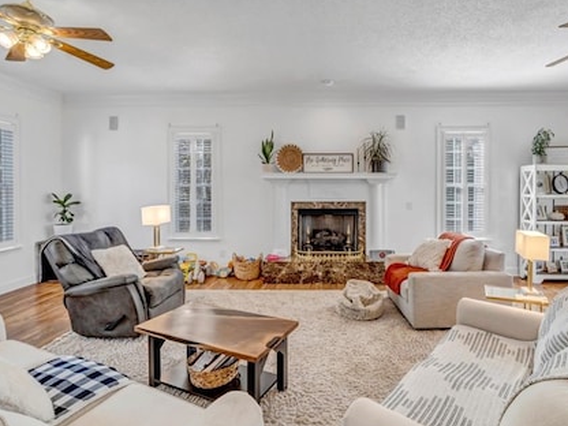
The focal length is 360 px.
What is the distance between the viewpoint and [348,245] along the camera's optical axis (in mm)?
5503

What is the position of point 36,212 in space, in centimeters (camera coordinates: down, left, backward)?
(-4, 345, -553)

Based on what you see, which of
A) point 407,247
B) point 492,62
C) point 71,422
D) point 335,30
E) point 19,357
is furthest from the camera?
point 407,247

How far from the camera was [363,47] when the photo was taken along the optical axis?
10.9ft

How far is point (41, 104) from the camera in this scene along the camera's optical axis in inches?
215

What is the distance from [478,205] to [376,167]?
1694 millimetres

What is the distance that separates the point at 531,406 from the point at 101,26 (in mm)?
3796

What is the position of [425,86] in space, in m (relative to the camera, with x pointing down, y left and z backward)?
(-1.75, -1.97, -4.62)

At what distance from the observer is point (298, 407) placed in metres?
2.27

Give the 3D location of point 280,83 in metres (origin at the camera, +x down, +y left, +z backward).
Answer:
(-1.77, 0.02, -4.78)

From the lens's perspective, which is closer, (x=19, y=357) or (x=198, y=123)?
(x=19, y=357)

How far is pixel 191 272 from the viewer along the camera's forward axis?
5329mm

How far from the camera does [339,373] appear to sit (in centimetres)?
262

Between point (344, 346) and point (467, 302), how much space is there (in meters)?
1.14

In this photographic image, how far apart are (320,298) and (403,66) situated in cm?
288

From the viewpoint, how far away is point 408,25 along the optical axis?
2808mm

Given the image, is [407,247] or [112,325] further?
[407,247]

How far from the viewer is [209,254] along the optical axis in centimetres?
577

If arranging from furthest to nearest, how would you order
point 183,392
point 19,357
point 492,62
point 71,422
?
point 492,62
point 183,392
point 19,357
point 71,422

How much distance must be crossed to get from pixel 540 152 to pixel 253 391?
4858 mm

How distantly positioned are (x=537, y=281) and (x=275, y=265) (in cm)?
365

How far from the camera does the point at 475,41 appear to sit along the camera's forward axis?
10.0 feet
